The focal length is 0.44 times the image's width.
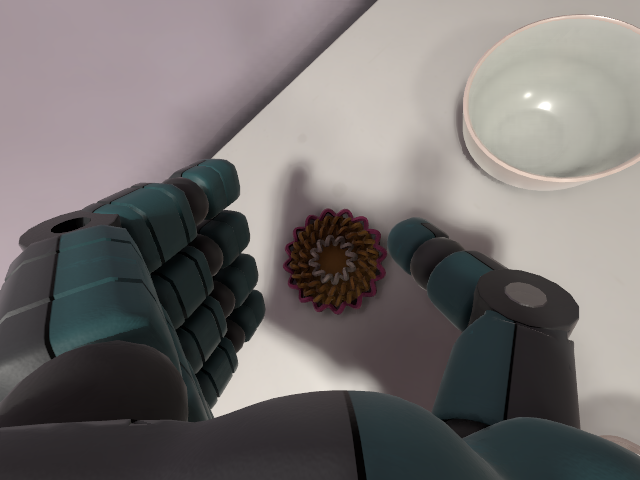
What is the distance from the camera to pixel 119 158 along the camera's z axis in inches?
9.99

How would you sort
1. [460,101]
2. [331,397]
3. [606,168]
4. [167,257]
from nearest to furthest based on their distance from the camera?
[331,397], [167,257], [606,168], [460,101]

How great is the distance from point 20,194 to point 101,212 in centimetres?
20.9

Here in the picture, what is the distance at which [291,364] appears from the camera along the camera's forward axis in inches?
9.49

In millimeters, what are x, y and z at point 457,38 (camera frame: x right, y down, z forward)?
(116, -169, 249)

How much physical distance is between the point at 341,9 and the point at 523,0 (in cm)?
15.1

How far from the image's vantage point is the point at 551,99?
0.696ft

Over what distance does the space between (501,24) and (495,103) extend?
7.9cm

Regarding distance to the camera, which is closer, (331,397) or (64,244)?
(331,397)

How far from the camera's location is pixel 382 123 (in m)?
0.255

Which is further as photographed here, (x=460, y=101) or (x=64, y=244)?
(x=460, y=101)

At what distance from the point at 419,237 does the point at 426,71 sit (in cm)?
17.9

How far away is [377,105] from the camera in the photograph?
259 millimetres

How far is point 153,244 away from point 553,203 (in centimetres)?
24.8

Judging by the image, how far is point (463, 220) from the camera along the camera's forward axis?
0.224 meters

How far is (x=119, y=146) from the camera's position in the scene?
246mm

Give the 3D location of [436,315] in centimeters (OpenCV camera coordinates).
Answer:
(8.6, 5.5, 21.8)

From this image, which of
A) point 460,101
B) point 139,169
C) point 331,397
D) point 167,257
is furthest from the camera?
point 139,169

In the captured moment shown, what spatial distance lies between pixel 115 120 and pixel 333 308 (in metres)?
0.223

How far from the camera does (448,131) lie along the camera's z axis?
238 millimetres

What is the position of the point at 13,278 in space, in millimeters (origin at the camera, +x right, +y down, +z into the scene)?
(-67, 8, 65)

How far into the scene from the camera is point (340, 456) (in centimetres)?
2.6
